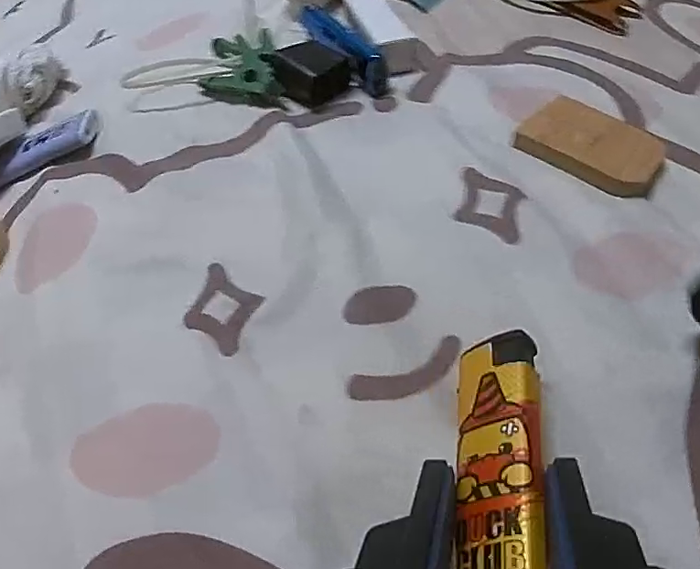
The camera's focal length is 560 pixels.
### please estimate depth for point (682, 497)
(in meters) Answer in JSON.
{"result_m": 0.122}

### Find which of point (108, 419) and point (503, 144) lies farther from the camera. Answer in JSON.
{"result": "point (503, 144)"}

### Quick one: depth of point (140, 35) (meters)? Answer in JSON.
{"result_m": 0.311}

### Point (324, 16) vs point (641, 364): is the first one nearer the camera? Answer in JSON.
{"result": false}

### What is the distance between the camera and point (401, 237) (meters)? Answer in JSON.
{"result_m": 0.189}

### Not the pixel distance, the real one: how far is point (503, 144) from point (682, 497) (meters)? Answer in JSON.
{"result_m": 0.150}

